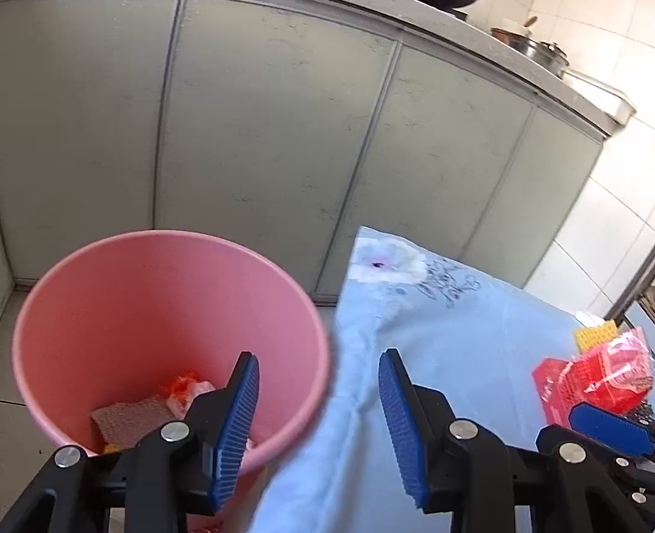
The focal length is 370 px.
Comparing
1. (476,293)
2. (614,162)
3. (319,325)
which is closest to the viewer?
(319,325)

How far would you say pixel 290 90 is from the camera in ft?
2.01

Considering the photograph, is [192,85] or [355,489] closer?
[355,489]

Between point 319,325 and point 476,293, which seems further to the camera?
point 476,293

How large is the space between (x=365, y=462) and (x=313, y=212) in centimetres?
63.7

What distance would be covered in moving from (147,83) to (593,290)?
49.73 inches

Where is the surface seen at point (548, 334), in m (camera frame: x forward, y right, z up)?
(0.367, 0.251, -0.077)

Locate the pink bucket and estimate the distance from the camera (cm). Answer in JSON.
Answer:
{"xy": [167, 281], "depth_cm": 32.8}

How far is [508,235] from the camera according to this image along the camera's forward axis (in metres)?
1.01

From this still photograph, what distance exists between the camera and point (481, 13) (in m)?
1.07

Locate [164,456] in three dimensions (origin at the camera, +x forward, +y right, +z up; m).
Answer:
(0.066, -0.034, -0.040)

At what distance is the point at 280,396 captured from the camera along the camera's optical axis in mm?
297

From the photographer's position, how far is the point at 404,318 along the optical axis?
315 millimetres

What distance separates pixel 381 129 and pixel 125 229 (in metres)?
0.56

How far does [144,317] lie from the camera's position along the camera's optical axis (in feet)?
1.09

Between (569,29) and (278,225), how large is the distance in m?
1.24

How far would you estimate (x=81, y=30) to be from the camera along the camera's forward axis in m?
0.43

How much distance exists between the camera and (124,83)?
1.694 feet
